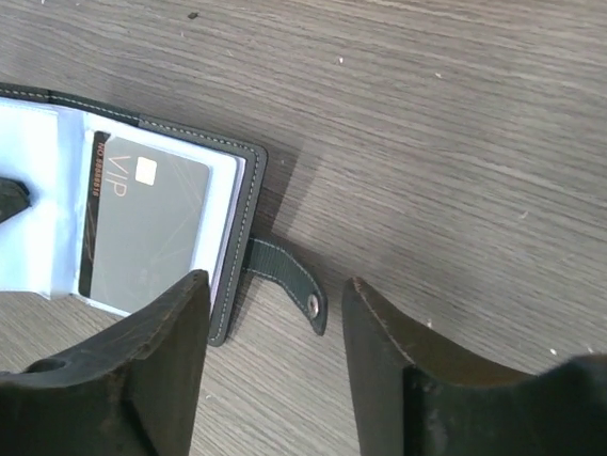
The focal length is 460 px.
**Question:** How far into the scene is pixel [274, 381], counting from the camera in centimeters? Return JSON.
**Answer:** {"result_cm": 22.0}

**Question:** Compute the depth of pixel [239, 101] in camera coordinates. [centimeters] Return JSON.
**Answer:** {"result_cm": 23.3}

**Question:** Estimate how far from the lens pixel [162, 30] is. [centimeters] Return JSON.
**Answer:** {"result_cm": 25.5}

